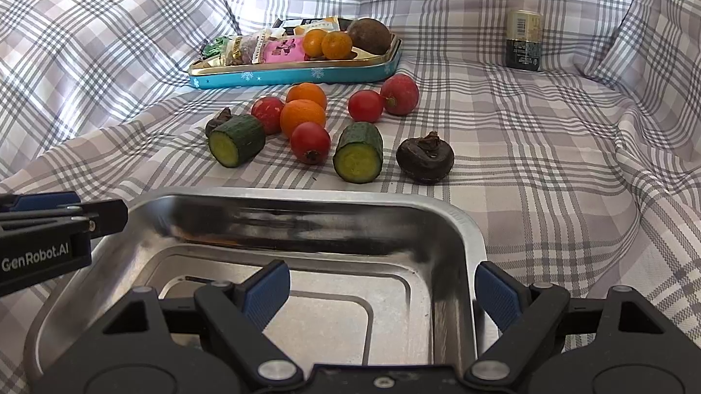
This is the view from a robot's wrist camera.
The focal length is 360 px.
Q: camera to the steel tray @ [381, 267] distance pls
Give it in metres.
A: approximately 0.214 m
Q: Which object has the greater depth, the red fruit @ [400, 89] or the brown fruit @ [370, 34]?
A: the brown fruit
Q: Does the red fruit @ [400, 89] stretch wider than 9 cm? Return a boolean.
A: false
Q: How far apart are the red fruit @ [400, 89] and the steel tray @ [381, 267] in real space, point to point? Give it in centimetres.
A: approximately 19.0 cm
